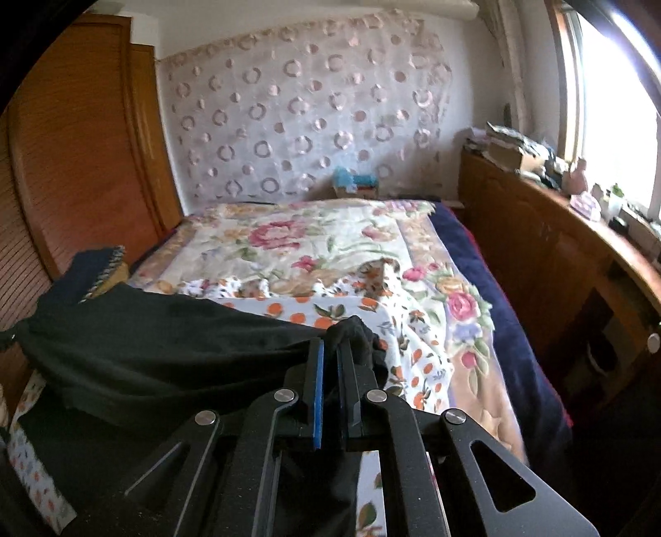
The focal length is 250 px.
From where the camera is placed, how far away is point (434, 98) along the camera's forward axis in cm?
135.2

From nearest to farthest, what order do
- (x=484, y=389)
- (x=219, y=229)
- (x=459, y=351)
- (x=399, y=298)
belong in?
(x=484, y=389), (x=459, y=351), (x=399, y=298), (x=219, y=229)

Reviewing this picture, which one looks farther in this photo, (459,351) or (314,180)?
(314,180)

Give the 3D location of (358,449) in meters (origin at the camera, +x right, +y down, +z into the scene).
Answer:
(0.008, 0.046, 0.061)

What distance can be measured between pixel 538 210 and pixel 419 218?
2.038ft

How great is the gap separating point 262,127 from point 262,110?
0.131 meters

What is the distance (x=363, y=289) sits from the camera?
0.732 metres

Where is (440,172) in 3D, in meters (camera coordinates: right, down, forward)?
(0.836, -0.828, 1.684)

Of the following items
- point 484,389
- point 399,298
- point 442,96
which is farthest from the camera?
point 442,96

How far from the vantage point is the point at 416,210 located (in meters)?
1.149

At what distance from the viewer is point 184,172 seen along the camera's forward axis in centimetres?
180.2

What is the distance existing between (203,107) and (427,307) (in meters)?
2.027

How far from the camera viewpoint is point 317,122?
157.0 cm

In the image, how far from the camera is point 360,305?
32.6 centimetres

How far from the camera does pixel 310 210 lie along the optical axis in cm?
123.3

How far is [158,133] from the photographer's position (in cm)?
148.2

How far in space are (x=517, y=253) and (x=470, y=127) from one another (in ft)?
3.496

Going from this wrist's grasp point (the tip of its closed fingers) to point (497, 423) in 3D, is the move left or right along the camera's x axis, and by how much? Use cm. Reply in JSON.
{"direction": "right", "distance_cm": 33.9}

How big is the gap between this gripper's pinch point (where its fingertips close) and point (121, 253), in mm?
507

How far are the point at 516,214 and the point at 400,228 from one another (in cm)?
70.9

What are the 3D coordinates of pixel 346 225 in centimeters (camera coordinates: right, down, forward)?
(7.6, -24.4, 107.8)

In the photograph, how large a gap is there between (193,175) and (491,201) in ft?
7.310

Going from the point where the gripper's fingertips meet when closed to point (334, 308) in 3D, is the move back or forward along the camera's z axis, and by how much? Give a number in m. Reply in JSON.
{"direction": "forward", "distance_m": 0.203}

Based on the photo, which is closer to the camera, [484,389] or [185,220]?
[484,389]

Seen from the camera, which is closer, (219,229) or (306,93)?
(219,229)

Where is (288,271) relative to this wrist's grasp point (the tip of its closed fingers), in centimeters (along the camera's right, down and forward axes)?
(-13.2, -7.5, 71.0)

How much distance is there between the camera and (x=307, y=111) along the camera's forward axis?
1.520 metres
